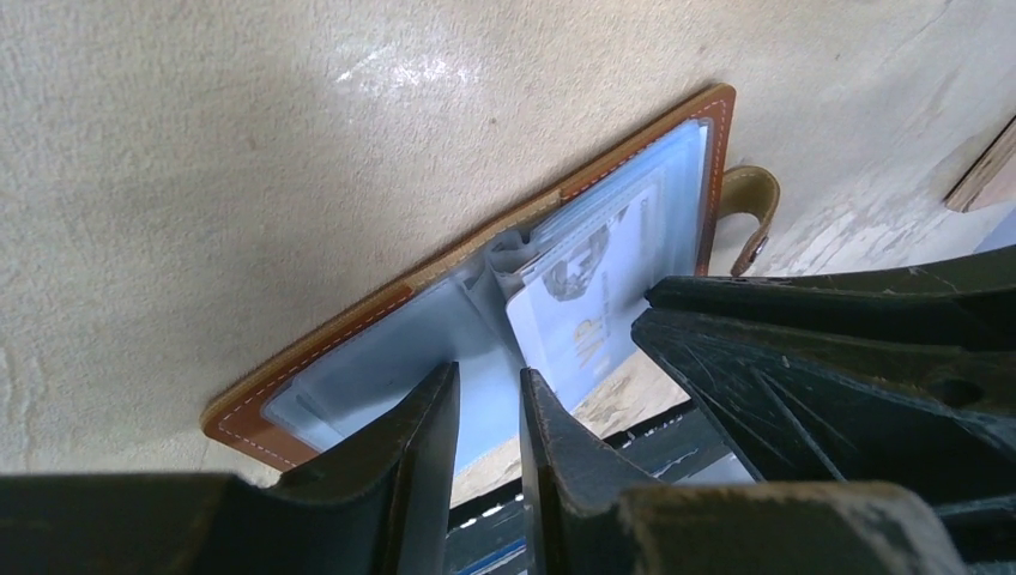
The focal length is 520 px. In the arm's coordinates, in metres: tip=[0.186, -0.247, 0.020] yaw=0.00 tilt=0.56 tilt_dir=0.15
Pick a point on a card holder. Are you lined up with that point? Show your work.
Card holder: at (393, 332)
Spot straight below the gripper: (471, 353)
Error right in the image ≈ -0.021 m
Error up in the image ≈ 0.021 m
Image right, in the arm's axes = (cos(yaw), sin(yaw)) = (cos(0.00), sin(0.00)) = (1.000, 0.000)
Image up, in the arm's axes = (-sin(yaw), cos(yaw)) = (0.000, 1.000)
Move = error right · image right + error up · image up = -0.021 · (1.000, 0.000) + 0.021 · (0.000, 1.000) = (-0.021, 0.021) m
Target = tip + move = (0.186, -0.247) + (-0.021, 0.021) = (0.165, -0.226) m
Distance to move = √((-0.021)² + 0.021²) = 0.030 m
Lined up (within 0.02 m)? 0.030 ≥ 0.02, so no
